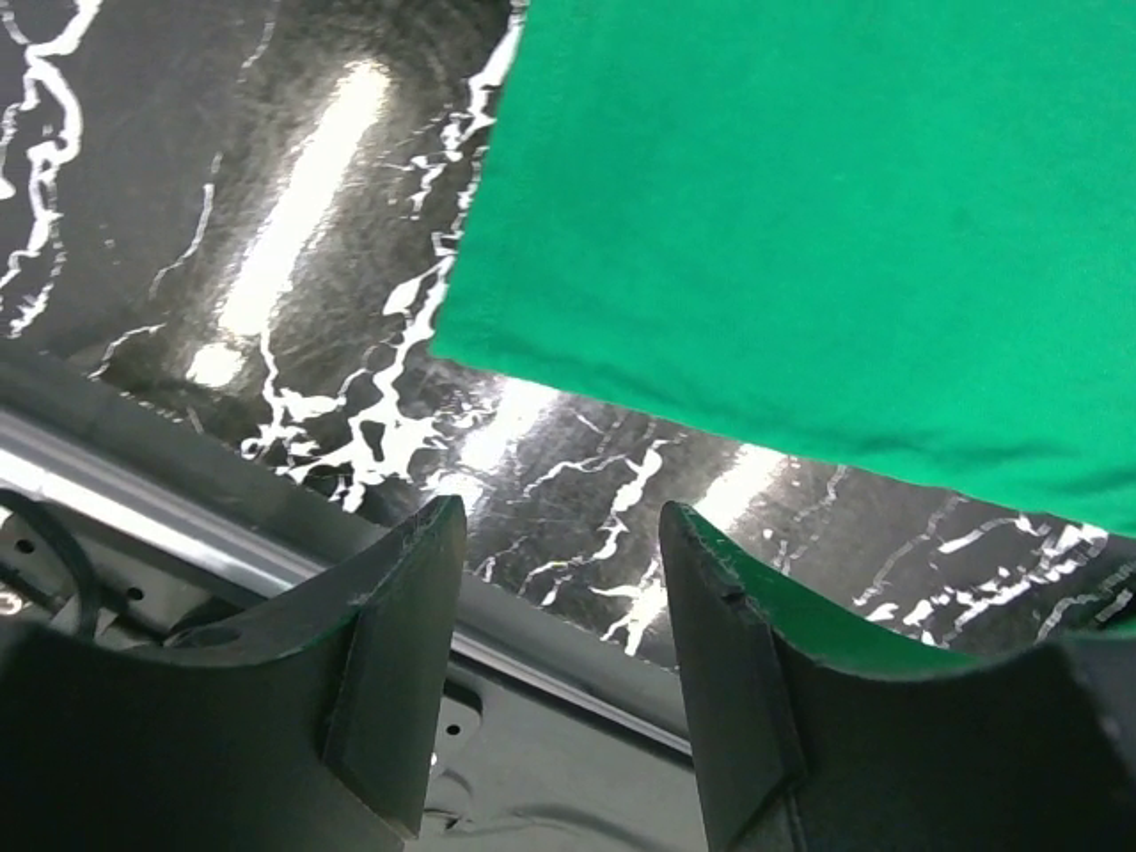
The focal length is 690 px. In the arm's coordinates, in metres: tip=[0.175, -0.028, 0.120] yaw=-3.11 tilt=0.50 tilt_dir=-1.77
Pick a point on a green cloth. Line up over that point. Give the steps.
Green cloth: pixel (822, 229)
Where the gripper would land: (528, 375)
Gap right in the image ≈ 0.106 m
Gap up in the image ≈ 0.051 m
Image right, in the arm's axes = (cos(yaw), sin(yaw)) = (cos(-3.11), sin(-3.11)) = (-1.000, -0.032)
Image up, in the arm's axes = (-sin(yaw), cos(yaw)) = (0.032, -1.000)
Move = gap right · image right + gap up · image up = 0.106 · (-1.000, -0.032) + 0.051 · (0.032, -1.000) = (-0.104, -0.054) m
New position = tip + move = (0.175, -0.028) + (-0.104, -0.054) = (0.071, -0.082) m
Length of the move = √((-0.104)² + (-0.054)²) = 0.117 m
Lined up already (within 0.02 m)? 0.117 ≥ 0.02, so no
